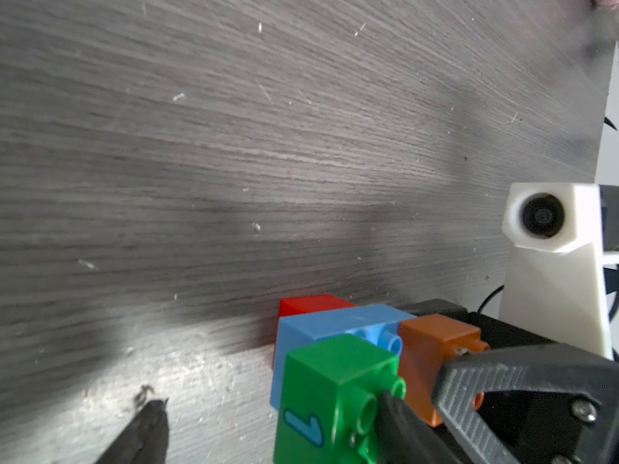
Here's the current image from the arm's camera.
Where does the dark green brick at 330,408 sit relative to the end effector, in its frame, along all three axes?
0.6 inches right, 0.6 inches up and 0.3 inches back from the fingertips.

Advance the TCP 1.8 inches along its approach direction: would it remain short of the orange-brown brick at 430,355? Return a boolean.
False

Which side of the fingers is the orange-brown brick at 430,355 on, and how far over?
Around 2.3 inches right.

